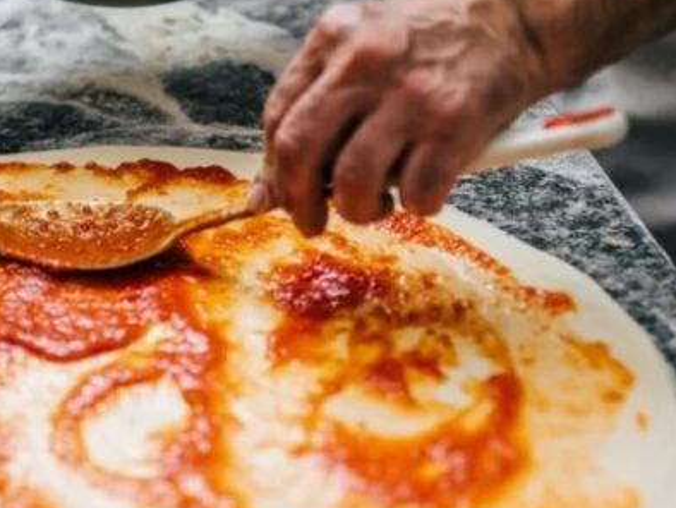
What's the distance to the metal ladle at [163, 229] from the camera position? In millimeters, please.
~1063 mm.

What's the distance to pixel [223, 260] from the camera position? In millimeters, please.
~1067 mm.

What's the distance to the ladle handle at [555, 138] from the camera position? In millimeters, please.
~1001 mm.

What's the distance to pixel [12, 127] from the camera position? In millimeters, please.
~1186 mm.

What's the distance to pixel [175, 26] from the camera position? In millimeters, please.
~1300 mm.

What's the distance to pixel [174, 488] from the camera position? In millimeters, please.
~928 mm.

